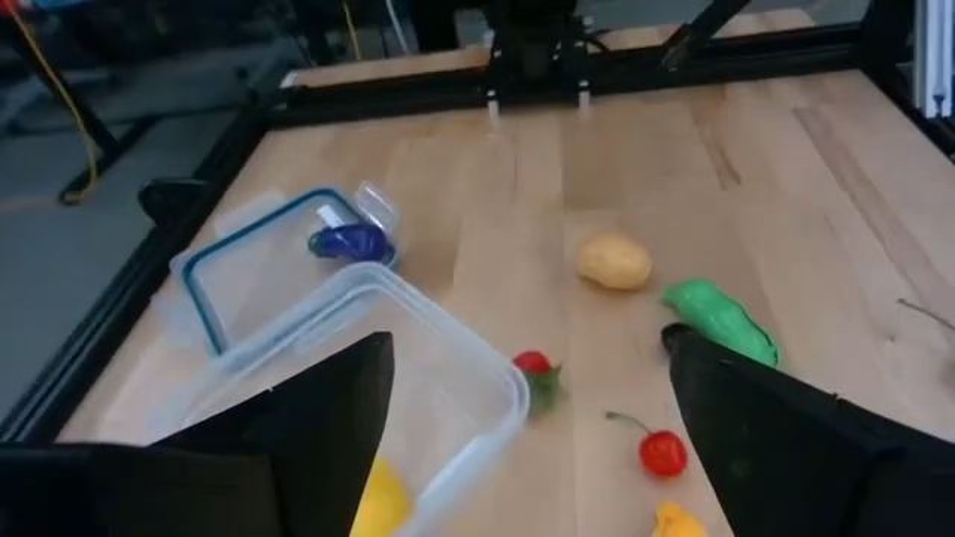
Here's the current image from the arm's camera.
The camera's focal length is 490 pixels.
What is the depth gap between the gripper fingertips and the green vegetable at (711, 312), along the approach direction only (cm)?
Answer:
19.1cm
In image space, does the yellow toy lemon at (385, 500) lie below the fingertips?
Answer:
yes
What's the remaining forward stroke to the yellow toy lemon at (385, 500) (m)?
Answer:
0.093m
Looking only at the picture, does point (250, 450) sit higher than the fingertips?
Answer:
no
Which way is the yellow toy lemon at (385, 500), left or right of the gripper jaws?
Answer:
left
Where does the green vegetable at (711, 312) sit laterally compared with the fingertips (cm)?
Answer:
13.8cm to the right
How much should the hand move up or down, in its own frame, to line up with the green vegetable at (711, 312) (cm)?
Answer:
7.6cm down
